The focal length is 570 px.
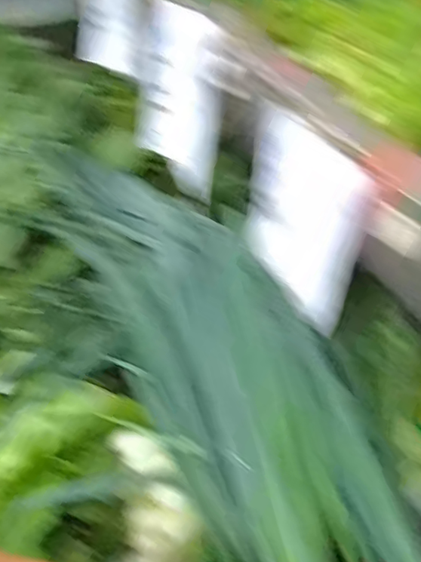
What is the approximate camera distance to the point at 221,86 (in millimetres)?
482

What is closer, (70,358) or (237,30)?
(237,30)

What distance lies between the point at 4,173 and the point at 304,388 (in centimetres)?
39.2

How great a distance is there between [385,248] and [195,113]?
9.11 inches

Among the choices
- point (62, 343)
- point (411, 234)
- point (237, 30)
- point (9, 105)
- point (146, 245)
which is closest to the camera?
point (411, 234)

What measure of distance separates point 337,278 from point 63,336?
0.970ft

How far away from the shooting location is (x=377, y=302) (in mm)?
523

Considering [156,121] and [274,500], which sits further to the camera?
[156,121]

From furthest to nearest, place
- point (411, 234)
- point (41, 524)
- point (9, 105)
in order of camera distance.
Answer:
1. point (9, 105)
2. point (41, 524)
3. point (411, 234)

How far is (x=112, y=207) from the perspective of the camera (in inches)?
21.70

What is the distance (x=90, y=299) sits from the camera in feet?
1.76

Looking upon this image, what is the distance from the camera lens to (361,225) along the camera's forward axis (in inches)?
15.09

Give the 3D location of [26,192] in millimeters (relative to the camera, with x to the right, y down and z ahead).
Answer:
(-195, -93, 591)

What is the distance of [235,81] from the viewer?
1.550 ft

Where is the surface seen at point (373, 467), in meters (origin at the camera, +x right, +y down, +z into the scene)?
(0.107, 0.123, 0.377)

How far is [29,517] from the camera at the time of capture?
396 mm

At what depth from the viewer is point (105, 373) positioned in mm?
547

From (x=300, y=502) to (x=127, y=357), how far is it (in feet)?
0.69

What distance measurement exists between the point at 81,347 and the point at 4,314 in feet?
0.35

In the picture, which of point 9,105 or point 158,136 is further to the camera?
point 9,105

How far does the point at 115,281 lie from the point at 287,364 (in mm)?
192

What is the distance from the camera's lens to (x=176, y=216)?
51.5 centimetres

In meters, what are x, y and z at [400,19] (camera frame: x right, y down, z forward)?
(0.130, -0.179, 0.402)
